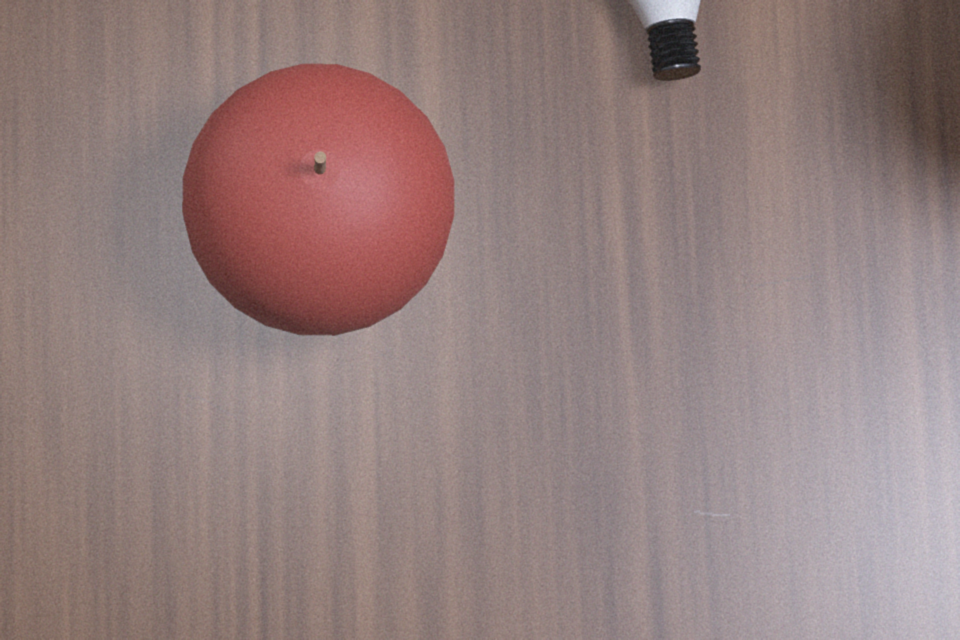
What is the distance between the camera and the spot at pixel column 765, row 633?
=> 60.0 cm
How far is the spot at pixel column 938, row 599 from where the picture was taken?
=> 60.5 cm
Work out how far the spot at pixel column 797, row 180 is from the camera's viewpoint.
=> 62.2 cm
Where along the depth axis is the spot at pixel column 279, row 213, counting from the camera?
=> 55.5 cm
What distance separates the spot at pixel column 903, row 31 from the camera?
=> 63.1 cm
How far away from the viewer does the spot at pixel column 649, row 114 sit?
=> 62.2 cm
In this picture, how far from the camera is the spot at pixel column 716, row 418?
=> 60.9 cm
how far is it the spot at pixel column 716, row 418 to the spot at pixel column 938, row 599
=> 6.7 cm
